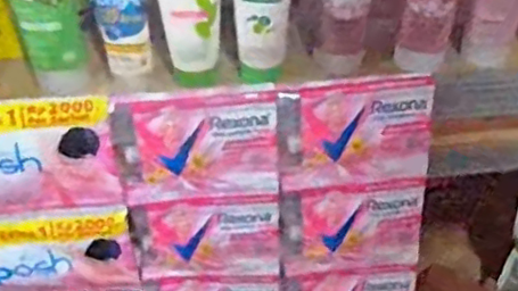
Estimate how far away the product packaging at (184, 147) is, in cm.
47.4
